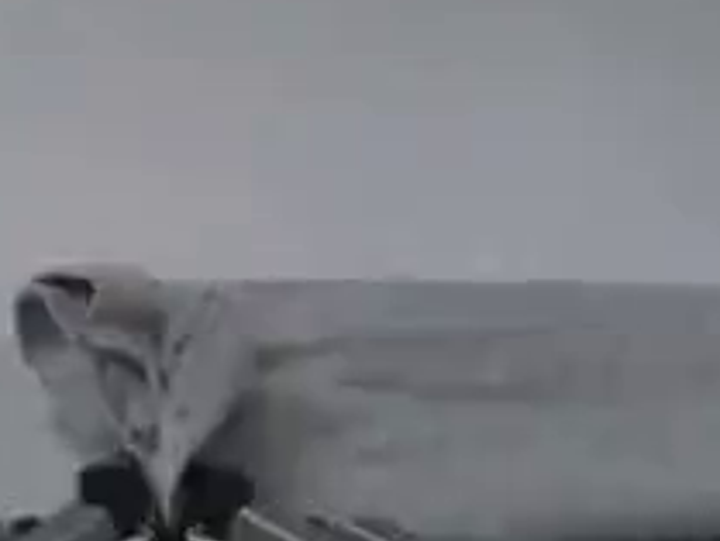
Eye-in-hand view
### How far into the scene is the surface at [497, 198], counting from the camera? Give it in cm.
33.9 cm

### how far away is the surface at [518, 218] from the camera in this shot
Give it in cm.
33.1 cm

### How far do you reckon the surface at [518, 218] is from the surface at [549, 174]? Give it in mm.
32 mm

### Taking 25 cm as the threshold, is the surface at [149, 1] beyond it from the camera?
Yes

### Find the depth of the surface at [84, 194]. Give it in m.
0.299 m

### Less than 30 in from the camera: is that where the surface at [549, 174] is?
Yes

